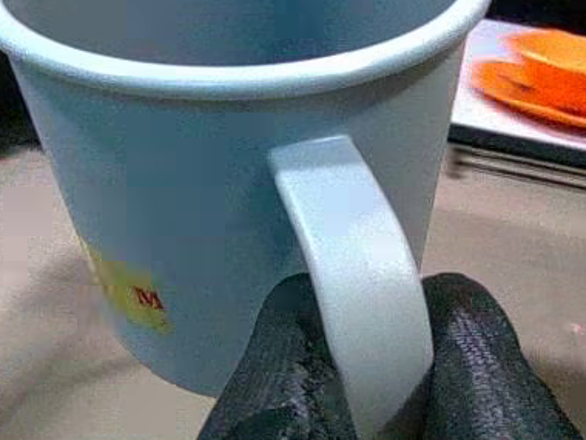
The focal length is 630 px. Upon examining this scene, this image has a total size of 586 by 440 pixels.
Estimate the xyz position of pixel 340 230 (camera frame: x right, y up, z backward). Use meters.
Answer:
(0.006, -0.001, -0.072)

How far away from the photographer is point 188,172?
8.8 centimetres

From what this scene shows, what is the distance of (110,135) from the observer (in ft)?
0.286

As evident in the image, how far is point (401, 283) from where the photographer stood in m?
0.069

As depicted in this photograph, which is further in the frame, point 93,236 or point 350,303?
point 93,236

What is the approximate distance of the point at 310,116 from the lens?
0.082 meters

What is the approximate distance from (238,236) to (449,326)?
3.8 cm

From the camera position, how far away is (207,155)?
0.085 metres

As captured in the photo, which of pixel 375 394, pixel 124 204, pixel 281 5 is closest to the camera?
pixel 375 394

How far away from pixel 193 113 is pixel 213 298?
0.038 metres

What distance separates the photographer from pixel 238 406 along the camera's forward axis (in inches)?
2.47

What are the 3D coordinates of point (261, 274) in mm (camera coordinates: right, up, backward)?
(-5, -9, -101)

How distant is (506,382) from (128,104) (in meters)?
0.057

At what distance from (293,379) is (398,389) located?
1.3 centimetres

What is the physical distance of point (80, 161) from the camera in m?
0.095

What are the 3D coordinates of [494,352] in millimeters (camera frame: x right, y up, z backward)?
(22, -15, -66)

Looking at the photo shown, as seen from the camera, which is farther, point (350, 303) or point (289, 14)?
point (289, 14)

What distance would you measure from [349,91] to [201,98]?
19 mm

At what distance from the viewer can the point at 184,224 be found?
0.315ft

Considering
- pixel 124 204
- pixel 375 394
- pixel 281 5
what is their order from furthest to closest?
pixel 281 5 > pixel 124 204 > pixel 375 394

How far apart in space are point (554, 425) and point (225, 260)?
0.056 meters

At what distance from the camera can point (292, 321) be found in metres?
0.069
